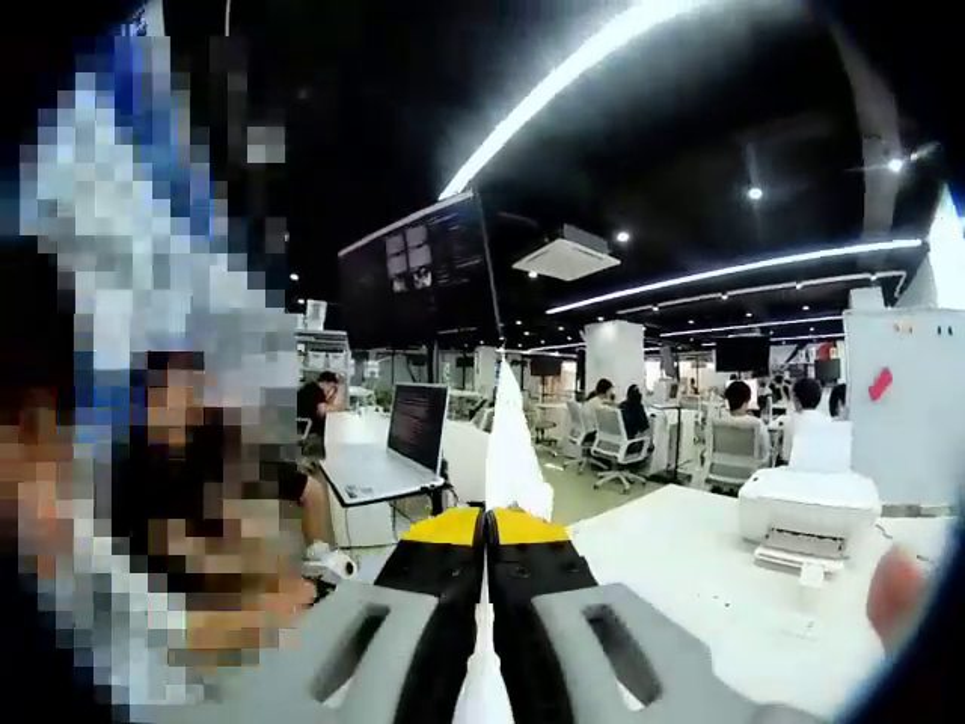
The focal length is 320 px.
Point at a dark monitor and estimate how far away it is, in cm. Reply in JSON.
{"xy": [416, 421], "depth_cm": 88.4}
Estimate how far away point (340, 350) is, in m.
4.492
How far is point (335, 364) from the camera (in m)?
4.407
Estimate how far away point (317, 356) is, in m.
4.319
